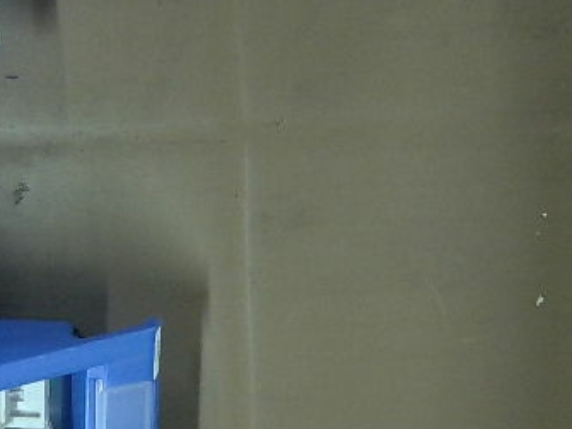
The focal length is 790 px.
Give the depth of point [23, 205] relative to the camera.
42.1 cm

Q: distance between point [94, 205] and point [262, 81]?
11.2 cm

How far is point [559, 163] from where the picture was taken?
43.6 cm

How much distance separates the camera from point [70, 81]?
41.1 cm

Please report the distance between the lens and point [393, 235].
43.7 cm

How much distance lies between point [226, 101] and point [559, 163], point to point?
18.4 cm

